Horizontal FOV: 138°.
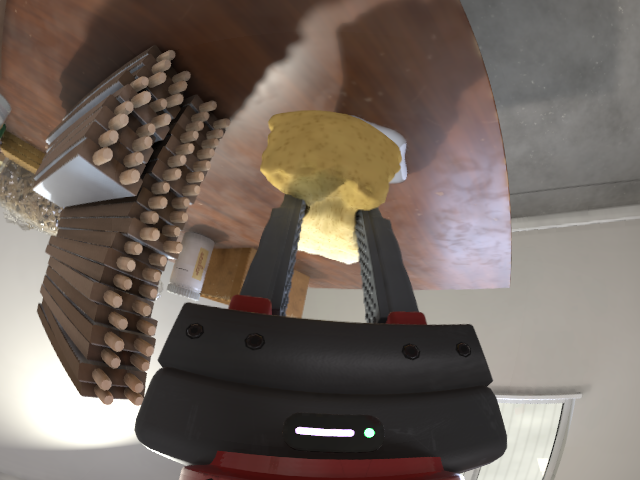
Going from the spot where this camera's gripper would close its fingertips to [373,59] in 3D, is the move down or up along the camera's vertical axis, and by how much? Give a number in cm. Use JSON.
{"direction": "up", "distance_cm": 8.3}

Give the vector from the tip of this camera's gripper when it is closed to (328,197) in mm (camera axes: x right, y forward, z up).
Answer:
(-2, -29, -6)

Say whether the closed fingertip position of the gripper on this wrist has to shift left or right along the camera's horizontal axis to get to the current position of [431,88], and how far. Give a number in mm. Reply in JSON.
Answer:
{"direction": "right", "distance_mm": 66}

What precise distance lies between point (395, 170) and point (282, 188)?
0.059 meters

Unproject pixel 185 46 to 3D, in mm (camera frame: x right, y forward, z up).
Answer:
(-94, 135, 136)

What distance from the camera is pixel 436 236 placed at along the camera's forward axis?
0.348 m

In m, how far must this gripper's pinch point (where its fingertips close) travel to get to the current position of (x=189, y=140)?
0.114

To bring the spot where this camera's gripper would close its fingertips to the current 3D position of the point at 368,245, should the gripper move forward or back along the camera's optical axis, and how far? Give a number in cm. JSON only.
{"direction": "back", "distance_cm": 5.5}

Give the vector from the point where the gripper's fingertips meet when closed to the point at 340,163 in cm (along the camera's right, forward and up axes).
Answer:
(0.3, -4.9, 0.7)

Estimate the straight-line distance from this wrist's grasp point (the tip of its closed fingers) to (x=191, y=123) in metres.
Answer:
0.124

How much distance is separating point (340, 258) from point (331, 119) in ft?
0.420

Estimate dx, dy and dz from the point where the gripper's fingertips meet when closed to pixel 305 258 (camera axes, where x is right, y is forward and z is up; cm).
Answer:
(-3.8, 40.7, -6.8)

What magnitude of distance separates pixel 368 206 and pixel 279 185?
1.72 inches

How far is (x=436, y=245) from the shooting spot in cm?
37.7

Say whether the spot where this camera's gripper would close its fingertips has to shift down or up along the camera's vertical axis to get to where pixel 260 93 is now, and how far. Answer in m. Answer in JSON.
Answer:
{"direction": "up", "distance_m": 0.083}

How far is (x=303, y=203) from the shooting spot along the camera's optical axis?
145 millimetres

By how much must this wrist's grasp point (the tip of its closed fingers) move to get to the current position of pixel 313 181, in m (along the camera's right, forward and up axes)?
(-0.010, -0.041, 0.000)

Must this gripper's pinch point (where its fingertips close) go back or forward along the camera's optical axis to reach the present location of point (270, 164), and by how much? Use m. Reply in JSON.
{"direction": "back", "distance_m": 0.046}

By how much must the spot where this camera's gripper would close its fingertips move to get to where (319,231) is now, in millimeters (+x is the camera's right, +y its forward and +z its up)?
(-7, 9, -22)

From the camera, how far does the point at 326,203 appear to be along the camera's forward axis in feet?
0.488
